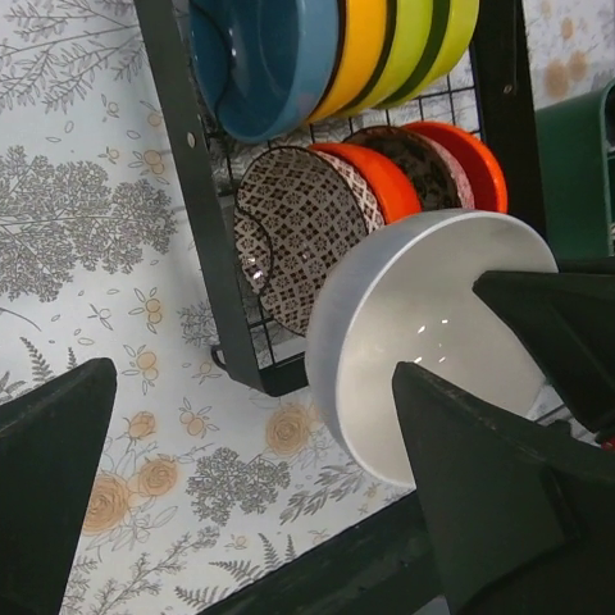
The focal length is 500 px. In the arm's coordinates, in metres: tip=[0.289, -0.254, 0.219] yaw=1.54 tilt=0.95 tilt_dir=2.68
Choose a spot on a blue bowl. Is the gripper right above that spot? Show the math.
Blue bowl: at (265, 54)
Where the gripper would land: (101, 327)
Gap right in the image ≈ 0.089 m
Gap up in the image ≈ 0.170 m
Image right, in the arm's axes = (cos(yaw), sin(yaw)) = (cos(1.54), sin(1.54)) = (0.031, 1.000)
Image up, in the arm's axes = (-sin(yaw), cos(yaw)) = (-1.000, 0.031)
Move = gap right × image right + gap up × image up = 0.089 × (0.031, 1.000) + 0.170 × (-1.000, 0.031) = (-0.167, 0.094) m
Target = tip + move = (0.289, -0.254) + (-0.167, 0.094) = (0.122, -0.160) m
Distance to move = √((-0.167)² + 0.094²) = 0.192 m
Lined up (within 0.02 m)? 0.192 ≥ 0.02, so no
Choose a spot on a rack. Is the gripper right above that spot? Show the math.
Rack: at (502, 118)
Where the gripper would land: (101, 327)
Gap right in the image ≈ 0.307 m
Gap up in the image ≈ 0.165 m
Image right, in the arm's axes = (cos(yaw), sin(yaw)) = (cos(1.54), sin(1.54)) = (0.031, 1.000)
Image up, in the arm's axes = (-sin(yaw), cos(yaw)) = (-1.000, 0.031)
Move = gap right × image right + gap up × image up = 0.307 × (0.031, 1.000) + 0.165 × (-1.000, 0.031) = (-0.155, 0.312) m
Target = tip + move = (0.289, -0.254) + (-0.155, 0.312) = (0.134, 0.058) m
Distance to move = √((-0.155)² + 0.312²) = 0.348 m
Lined up (within 0.02 m)? 0.348 ≥ 0.02, so no
